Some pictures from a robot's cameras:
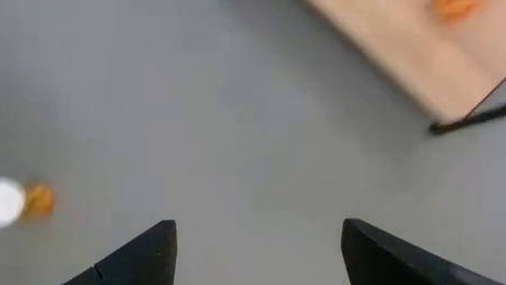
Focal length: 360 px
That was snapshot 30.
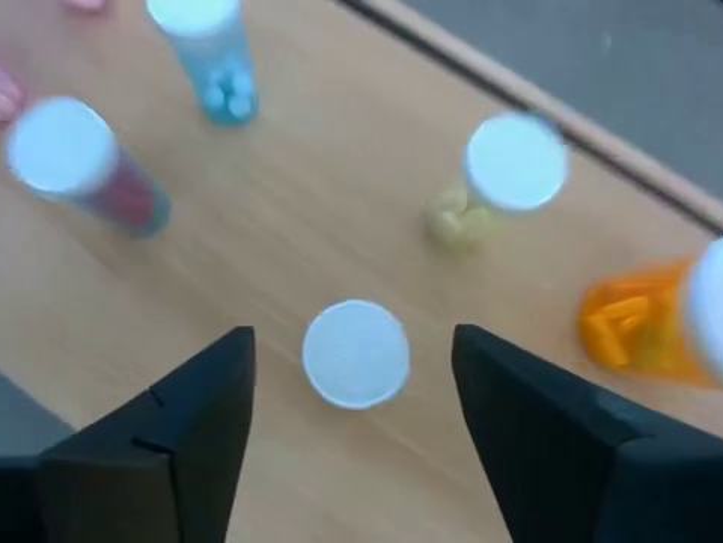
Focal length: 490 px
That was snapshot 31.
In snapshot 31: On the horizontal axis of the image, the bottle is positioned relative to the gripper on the left.
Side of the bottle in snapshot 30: right.
